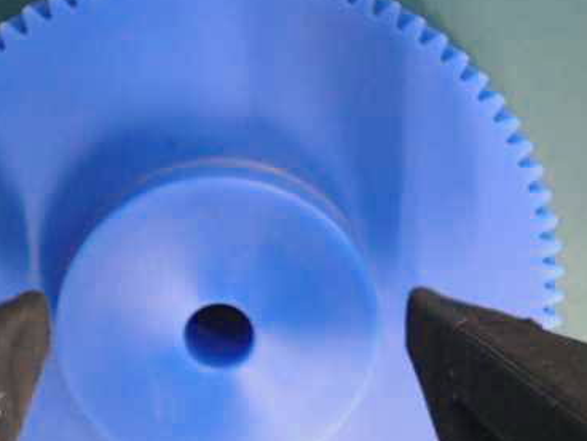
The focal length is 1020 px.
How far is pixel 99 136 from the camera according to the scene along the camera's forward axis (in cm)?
17.6

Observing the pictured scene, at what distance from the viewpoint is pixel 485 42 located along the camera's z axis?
0.637 ft

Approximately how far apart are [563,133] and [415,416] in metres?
0.062

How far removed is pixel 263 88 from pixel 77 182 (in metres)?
0.037

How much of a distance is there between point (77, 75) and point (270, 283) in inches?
1.92

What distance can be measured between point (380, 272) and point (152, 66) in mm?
55

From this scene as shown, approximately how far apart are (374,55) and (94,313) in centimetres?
6.6

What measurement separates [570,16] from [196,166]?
76 millimetres

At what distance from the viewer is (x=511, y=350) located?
0.122 m

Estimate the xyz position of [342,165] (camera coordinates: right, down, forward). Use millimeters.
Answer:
(9, -10, 181)

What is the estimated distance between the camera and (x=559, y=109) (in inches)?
7.82

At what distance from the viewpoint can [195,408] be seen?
18.0cm

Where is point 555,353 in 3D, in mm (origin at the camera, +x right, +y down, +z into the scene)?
(31, 16, 121)

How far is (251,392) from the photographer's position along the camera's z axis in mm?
181

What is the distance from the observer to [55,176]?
17.7 centimetres

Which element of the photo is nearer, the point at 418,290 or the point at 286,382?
the point at 418,290

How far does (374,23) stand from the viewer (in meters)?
0.176

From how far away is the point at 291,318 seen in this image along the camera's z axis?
179mm

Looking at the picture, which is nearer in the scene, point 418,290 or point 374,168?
point 418,290

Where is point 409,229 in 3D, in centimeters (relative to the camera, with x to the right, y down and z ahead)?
(2.1, 0.2, 18.6)
